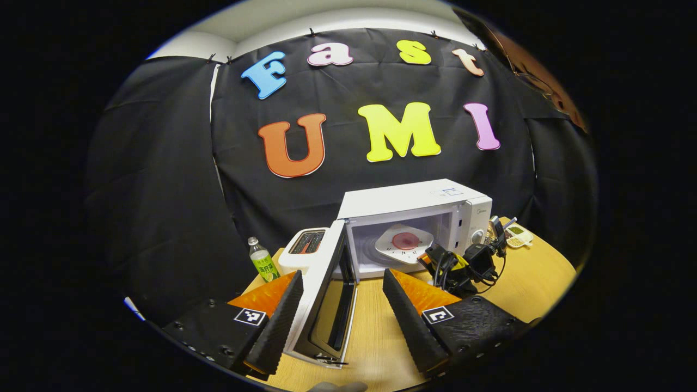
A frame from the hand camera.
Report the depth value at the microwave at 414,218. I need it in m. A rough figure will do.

0.37 m

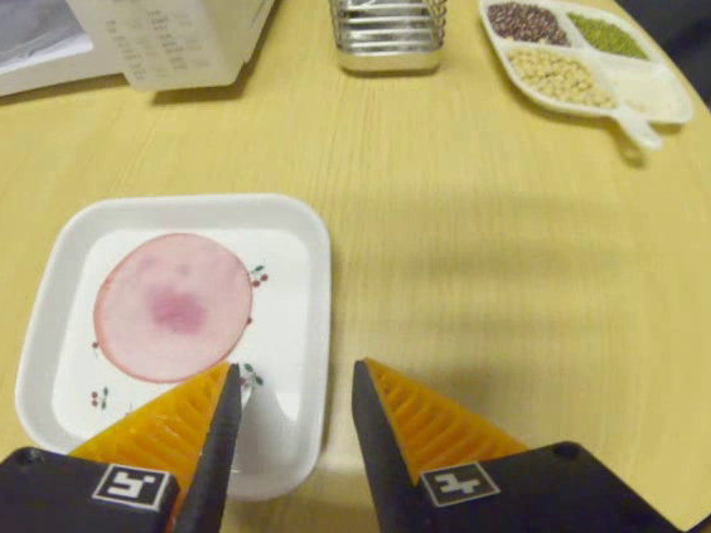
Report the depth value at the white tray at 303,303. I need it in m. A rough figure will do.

0.18 m

